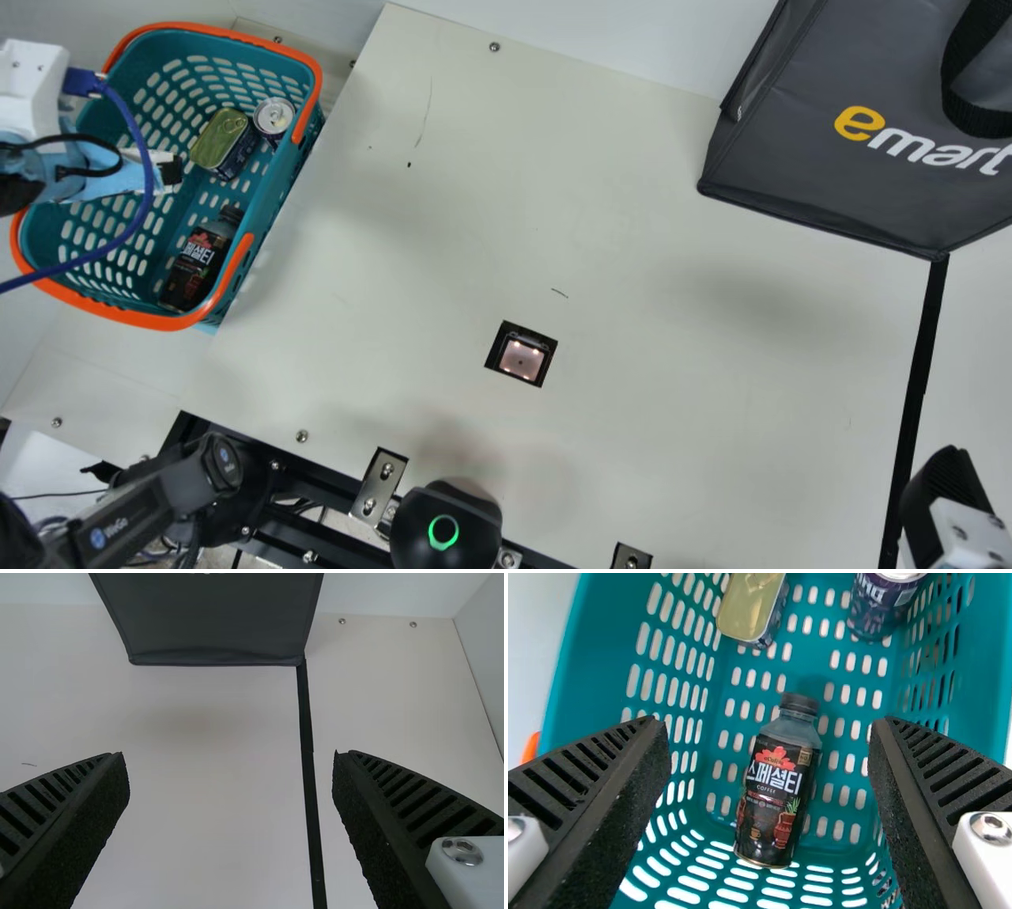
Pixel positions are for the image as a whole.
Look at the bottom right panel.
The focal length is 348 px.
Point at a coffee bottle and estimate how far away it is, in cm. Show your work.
Position in the image: (774, 784)
Endpoints: (758, 864), (799, 695)
Apparent size = √((799 − 758)² + (864 − 695)²) = 174 px
Actual size ≈ 16.1 cm
Depth = focal length × actual size / apparent size = 348 × 16.1 / 174 = 32.2 cm
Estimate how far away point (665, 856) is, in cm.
30.5
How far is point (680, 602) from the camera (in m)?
0.309
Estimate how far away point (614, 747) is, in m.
0.098
